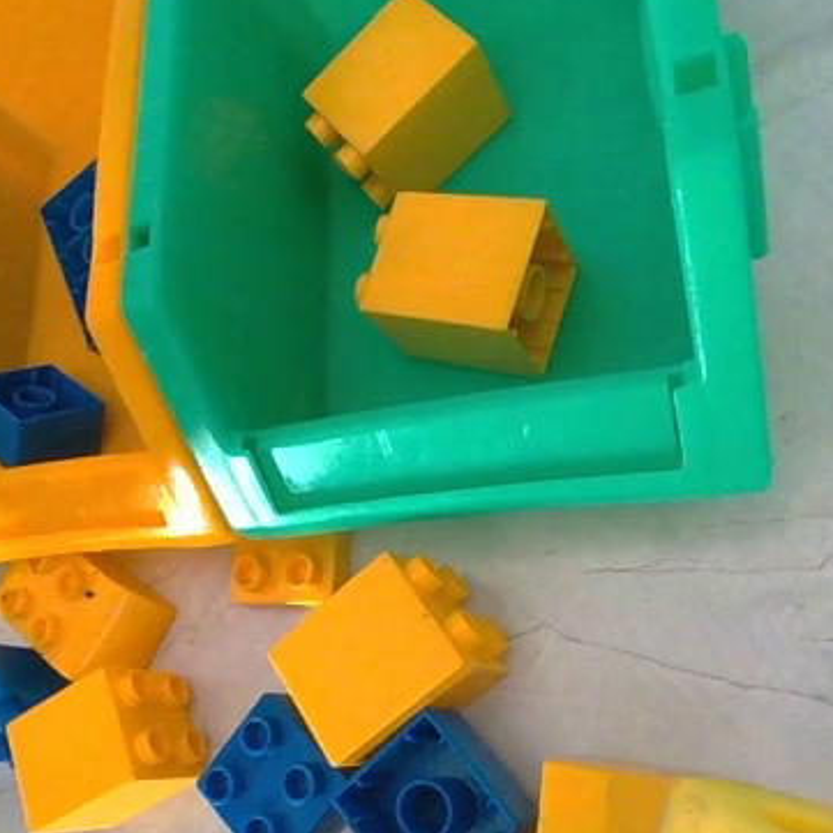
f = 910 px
Q1. In image pixel coordinates, with x growing rightward, does the yellow lego at column 404, row 104 have a larger x value than the orange lego at column 81, row 605? Format: JSON
A1. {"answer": "yes"}

Q2. After a horizontal flip (left swapped with right), which half of the image would the orange lego at column 81, row 605 be in, right or left? Format: JSON
A2. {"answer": "right"}

